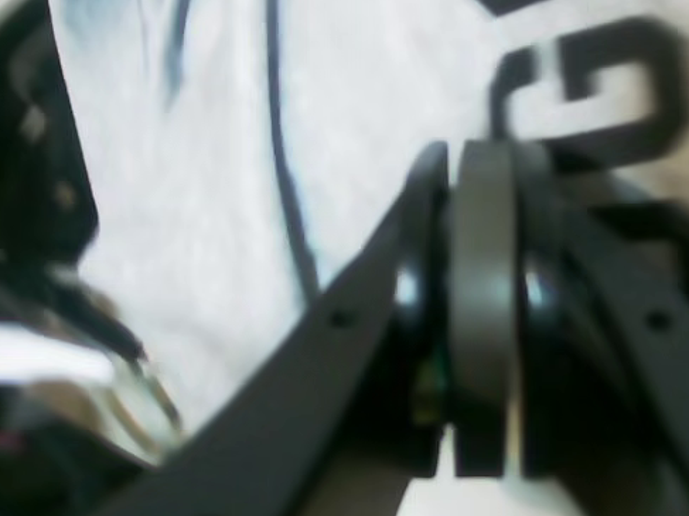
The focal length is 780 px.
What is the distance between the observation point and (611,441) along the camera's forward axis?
8.0 centimetres

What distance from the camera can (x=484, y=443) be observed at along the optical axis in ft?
0.309

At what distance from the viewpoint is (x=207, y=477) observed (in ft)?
0.222

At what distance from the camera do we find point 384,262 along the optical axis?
0.310 ft

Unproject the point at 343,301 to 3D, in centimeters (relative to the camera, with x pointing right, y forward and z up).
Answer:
(0.0, 8.9, -0.5)

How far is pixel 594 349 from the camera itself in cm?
8.2

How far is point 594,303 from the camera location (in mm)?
86

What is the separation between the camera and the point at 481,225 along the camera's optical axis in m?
0.095

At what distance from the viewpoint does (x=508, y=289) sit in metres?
0.090

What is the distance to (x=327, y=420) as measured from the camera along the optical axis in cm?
7.2

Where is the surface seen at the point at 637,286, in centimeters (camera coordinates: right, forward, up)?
(3.4, 8.6, -0.3)
